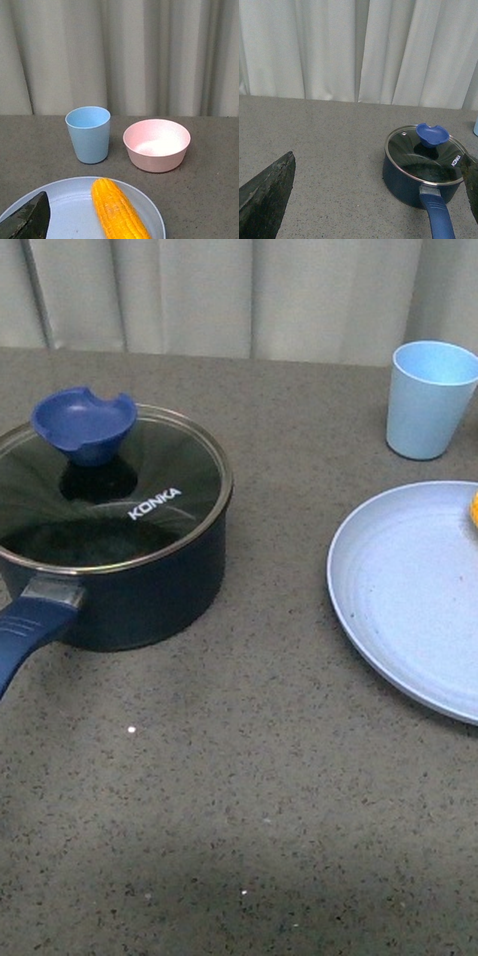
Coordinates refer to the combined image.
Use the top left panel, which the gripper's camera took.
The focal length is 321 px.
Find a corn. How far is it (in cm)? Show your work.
Position in the image: (123, 227)
Endpoints: (105, 234), (140, 218)
Span in pixels = sqrt((140 - 105)**2 + (234 - 218)**2) = 38 px
Actual span ~ 4.8 cm
Depth = focal length * actual span / span in pixels = 321 * 4.8 / 38 = 40.5 cm
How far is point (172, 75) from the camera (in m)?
0.72
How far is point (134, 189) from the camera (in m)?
0.47
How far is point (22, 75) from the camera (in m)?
0.70
